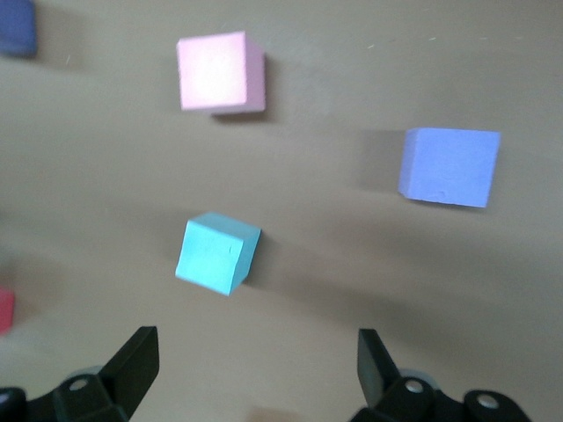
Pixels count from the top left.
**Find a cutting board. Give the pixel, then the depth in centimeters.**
Not in this picture.

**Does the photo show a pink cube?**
Yes.

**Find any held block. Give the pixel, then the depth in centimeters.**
No held block in view.

